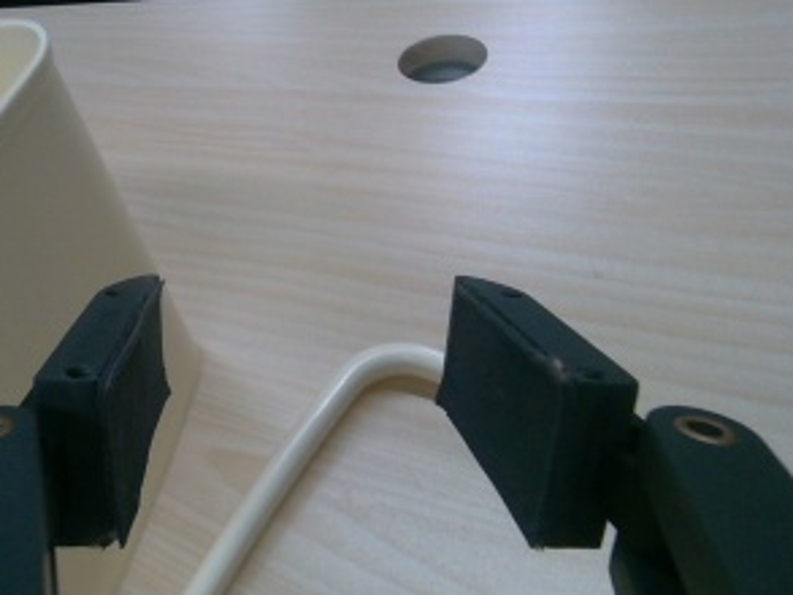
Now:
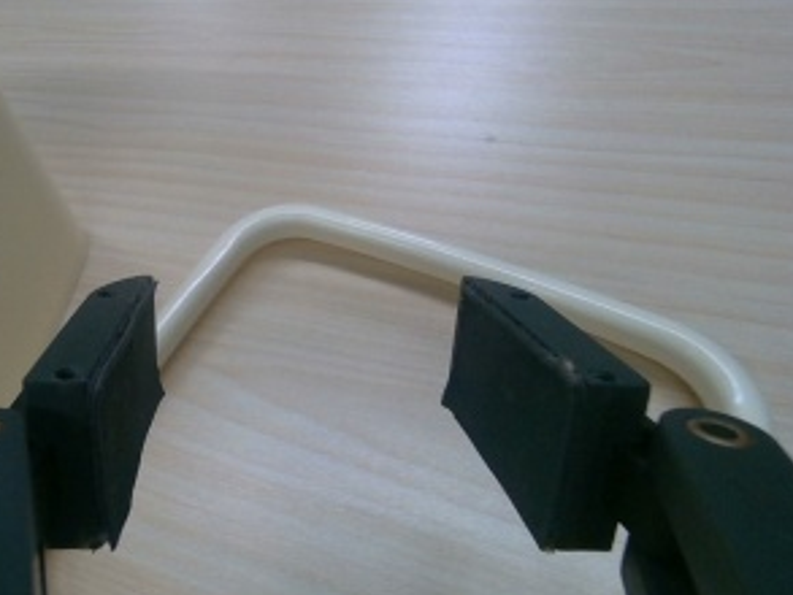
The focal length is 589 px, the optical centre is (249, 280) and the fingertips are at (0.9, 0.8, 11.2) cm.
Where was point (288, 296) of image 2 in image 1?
[402, 433]
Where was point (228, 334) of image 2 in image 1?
[343, 467]
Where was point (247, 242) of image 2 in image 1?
[365, 374]
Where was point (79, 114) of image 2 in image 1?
[187, 220]
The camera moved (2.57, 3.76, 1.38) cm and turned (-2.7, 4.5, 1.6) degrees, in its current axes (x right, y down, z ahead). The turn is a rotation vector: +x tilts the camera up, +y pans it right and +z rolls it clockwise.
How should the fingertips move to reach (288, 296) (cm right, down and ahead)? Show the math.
Same point in image 1: (402, 433)
Lens distortion: small
Without the rotation = (402, 433) rotated by (2.7, -4.5, -1.6) degrees = (356, 398)
Parallax in y = 398 - 296 = 102 px
Pixels from centre = 398 - 280 = 118 px
Depth = (focal length · move down - pixels from centre · move ahead) / parallax = (589 · 3.76 - 118 · 1.38) / 102 = (2214.64 - 162.84) / 102 = 2051.8 / 102 = 20.1 cm
Right of the camera = (x - centre x) · depth / focal length = (288 - 249) · 20.1 / 589 = 1.3 cm
Down from the camera = (y - centre y) · depth / focal length = (296 - 280) · 20.1 / 589 = 0.5 cm
Offset = (right, down, depth) - fingertips = (1.3, 0.5, 20.1) - (0.9, 0.8, 11.2) = (0.4, -0.3, 8.9) cm
If I closed now, would that point be between the fingertips? no
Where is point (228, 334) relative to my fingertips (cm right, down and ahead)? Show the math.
Same point in image 1: (343, 467)
Lens distortion: small
Without the rotation = (343, 467) rotated by (2.7, -4.5, -1.6) degrees = (300, 433)
Parallax in y = 433 - 334 = 99 px
Pixels from centre = 433 - 280 = 153 px
Depth = (focal length · move down - pixels from centre · move ahead) / parallax = (589 · 3.76 - 153 · 1.38) / 99 = (2214.64 - 211.14) / 99 = 2003.5 / 99 = 20.2 cm
Right of the camera = (x - centre x) · depth / focal length = (228 - 249) · 20.2 / 589 = -0.7 cm
Down from the camera = (y - centre y) · depth / focal length = (334 - 280) · 20.2 / 589 = 1.9 cm
Offset = (right, down, depth) - fingertips = (-0.7, 1.9, 20.2) - (0.9, 0.8, 11.2) = (-1.6, 1.1, 9.0) cm
If I closed now, would that point be between the fingertips? no
